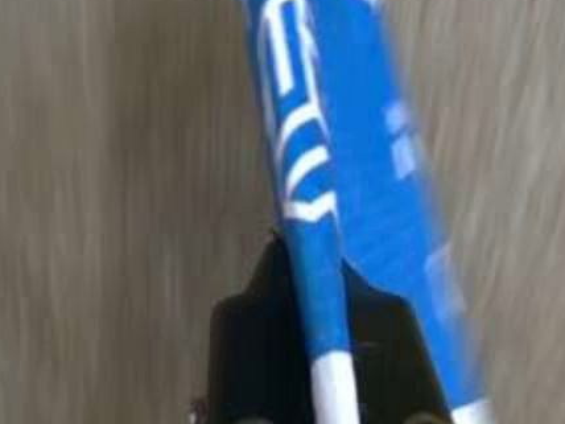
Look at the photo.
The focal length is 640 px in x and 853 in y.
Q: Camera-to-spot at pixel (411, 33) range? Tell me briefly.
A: About 23.2 centimeters from the camera.
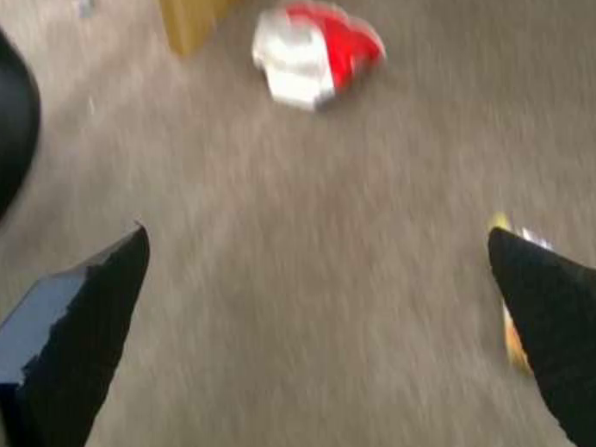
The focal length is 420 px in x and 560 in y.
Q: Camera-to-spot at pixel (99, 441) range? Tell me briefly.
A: About 33.2 centimeters from the camera.
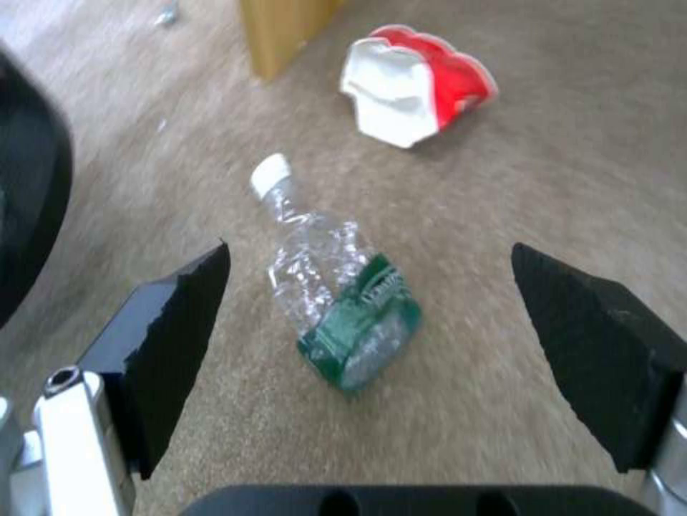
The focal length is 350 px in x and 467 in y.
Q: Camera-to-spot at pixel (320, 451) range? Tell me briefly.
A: About 24.0 centimeters from the camera.
